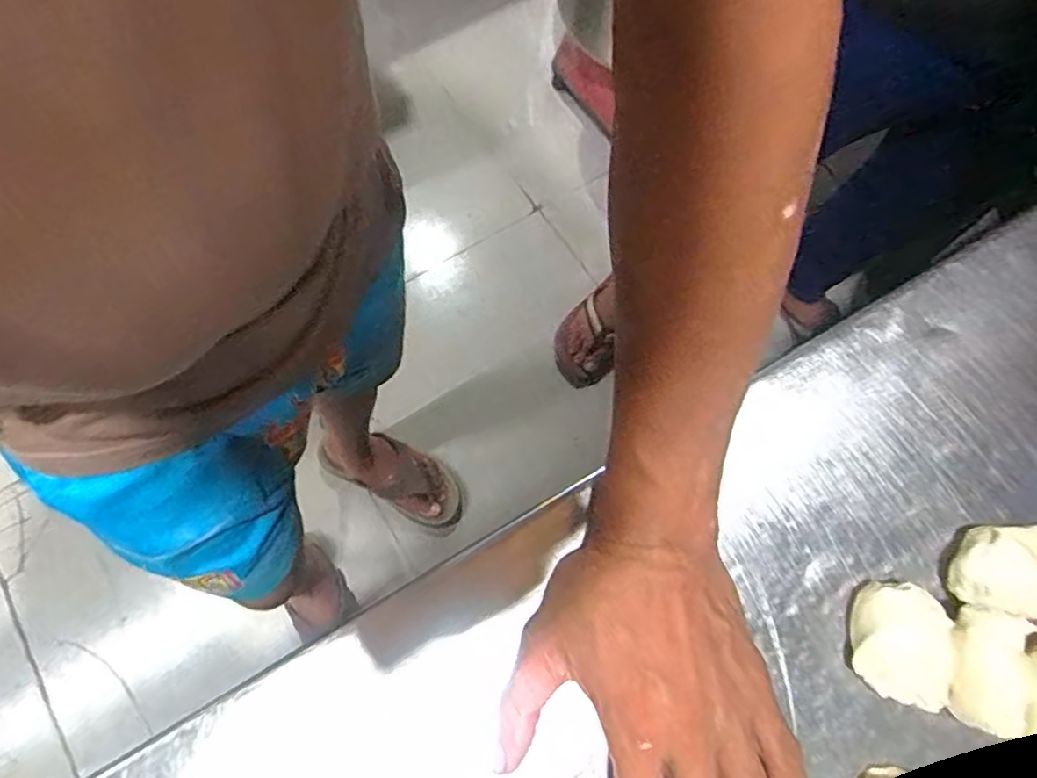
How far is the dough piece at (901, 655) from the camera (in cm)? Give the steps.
Endpoints: (904, 582), (904, 705)
True span ≈ 6.0 cm
Span in pixels = 705 − 582 = 123 px
Focal length ≈ 650 px
Distance from the camera = focal length × true span ÷ span in pixels = 650 × 6.0 ÷ 123 = 31.7 cm
